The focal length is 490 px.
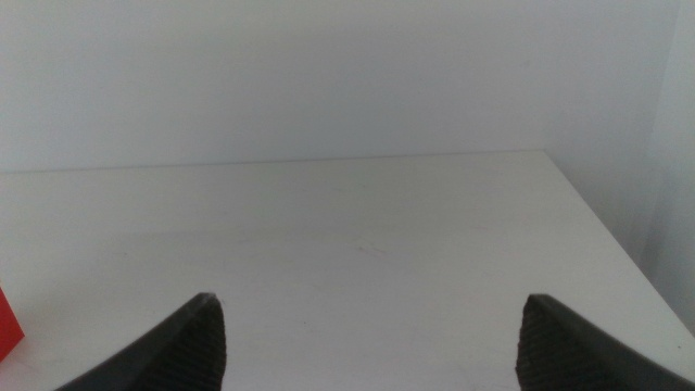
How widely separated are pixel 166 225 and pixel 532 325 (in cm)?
45.8

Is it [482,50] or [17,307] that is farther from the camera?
[482,50]

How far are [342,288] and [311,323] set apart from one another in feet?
0.150

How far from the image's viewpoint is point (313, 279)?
1.370ft

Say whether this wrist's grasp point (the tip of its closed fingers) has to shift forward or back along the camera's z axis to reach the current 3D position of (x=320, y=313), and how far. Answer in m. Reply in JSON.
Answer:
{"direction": "forward", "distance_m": 0.260}

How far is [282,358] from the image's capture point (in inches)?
13.40

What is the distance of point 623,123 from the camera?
2.071 ft

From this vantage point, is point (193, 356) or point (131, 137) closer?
point (193, 356)

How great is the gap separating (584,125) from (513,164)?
116mm

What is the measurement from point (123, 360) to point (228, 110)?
1.882ft

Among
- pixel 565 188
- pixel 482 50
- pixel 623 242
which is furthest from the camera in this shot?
pixel 623 242

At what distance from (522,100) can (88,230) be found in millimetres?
521

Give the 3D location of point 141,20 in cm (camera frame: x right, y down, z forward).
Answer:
(-24.1, -20.4, 57.8)

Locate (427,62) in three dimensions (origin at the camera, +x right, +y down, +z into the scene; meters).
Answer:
(0.097, -0.160, 0.599)

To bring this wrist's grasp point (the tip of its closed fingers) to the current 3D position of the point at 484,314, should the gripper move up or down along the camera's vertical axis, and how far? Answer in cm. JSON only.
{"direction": "down", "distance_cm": 5.9}

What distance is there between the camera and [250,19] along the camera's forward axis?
1.885ft

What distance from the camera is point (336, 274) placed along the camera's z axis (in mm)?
422

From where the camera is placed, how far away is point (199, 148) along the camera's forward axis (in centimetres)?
65.3

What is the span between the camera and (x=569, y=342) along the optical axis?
0.095m

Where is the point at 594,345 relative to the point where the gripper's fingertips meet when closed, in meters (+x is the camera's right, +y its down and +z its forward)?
(0.039, -0.004, -0.028)

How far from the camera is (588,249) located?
43.9 cm

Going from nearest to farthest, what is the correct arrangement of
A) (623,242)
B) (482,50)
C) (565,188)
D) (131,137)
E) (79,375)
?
1. (79,375)
2. (565,188)
3. (482,50)
4. (131,137)
5. (623,242)

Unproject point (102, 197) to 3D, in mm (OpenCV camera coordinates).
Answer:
(-283, 3, 571)

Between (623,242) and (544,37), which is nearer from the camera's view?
(544,37)

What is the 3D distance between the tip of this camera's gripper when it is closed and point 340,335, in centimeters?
24.9

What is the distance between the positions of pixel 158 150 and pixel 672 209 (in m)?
0.656

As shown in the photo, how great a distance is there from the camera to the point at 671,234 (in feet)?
1.995
